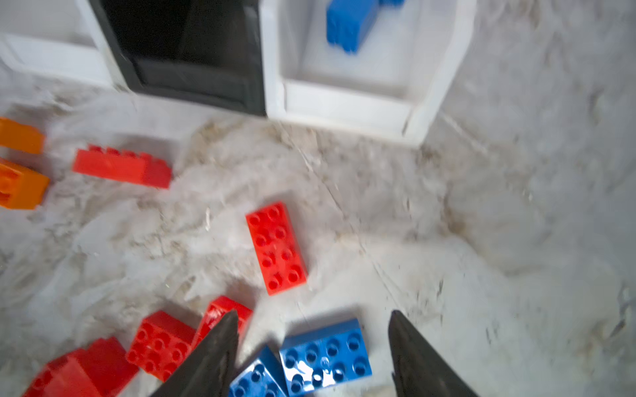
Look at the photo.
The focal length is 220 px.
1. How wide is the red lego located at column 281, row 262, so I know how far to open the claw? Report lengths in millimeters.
I'd say 33 millimeters.
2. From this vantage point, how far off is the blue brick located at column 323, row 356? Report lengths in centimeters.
Roughly 16.8 centimeters.
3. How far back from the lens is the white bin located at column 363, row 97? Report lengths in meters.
About 0.156 meters.
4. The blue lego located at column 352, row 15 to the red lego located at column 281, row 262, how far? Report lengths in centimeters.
Straight line: 18.8 centimeters.
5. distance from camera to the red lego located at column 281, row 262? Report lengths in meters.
Estimated at 0.176 meters.
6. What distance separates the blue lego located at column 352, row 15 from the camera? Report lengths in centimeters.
Maybe 17.2 centimeters.
